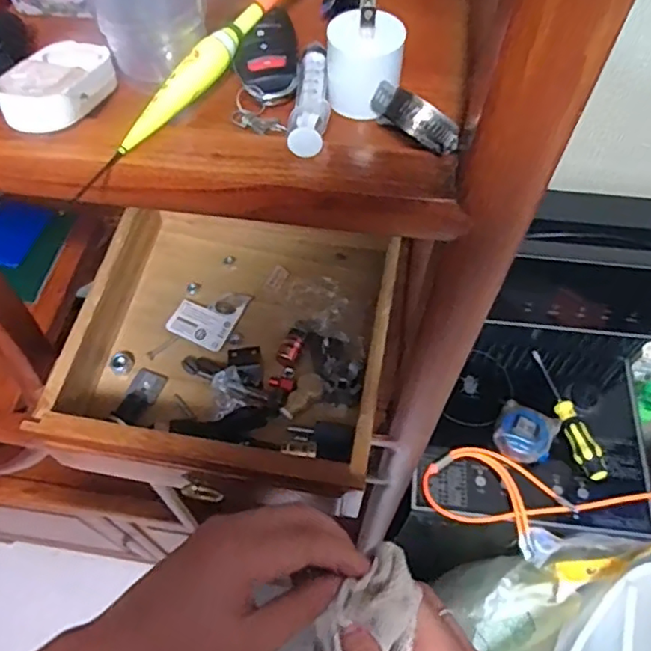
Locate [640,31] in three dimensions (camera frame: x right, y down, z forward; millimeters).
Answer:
(299, -280, 561)

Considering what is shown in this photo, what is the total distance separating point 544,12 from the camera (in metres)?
0.17

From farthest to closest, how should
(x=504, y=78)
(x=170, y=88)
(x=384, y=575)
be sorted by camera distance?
(x=384, y=575), (x=170, y=88), (x=504, y=78)

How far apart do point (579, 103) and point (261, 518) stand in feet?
0.80

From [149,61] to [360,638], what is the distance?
0.32 metres

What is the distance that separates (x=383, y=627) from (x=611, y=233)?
1.780 ft

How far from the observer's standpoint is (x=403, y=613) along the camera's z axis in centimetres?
29.9

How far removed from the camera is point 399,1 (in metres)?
0.38

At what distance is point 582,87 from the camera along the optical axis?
192 mm

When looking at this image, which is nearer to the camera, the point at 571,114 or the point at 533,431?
the point at 571,114

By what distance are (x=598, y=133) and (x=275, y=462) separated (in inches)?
20.22

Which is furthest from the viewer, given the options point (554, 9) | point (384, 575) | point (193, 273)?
point (193, 273)

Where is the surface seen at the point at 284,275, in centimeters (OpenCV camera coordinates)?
(-3.6, -4.4, 52.0)

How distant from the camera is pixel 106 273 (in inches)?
18.62

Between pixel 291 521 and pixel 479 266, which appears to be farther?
pixel 291 521

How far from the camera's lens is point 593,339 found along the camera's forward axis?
91.6 centimetres

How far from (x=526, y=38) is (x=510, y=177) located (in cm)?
5.7

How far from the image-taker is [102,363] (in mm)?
473

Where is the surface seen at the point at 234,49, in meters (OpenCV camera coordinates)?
(-0.044, -0.133, 0.283)

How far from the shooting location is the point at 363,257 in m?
0.55

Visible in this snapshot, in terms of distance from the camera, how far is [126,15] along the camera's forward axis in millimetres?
273

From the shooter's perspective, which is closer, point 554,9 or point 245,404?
point 554,9

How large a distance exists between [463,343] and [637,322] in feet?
1.51
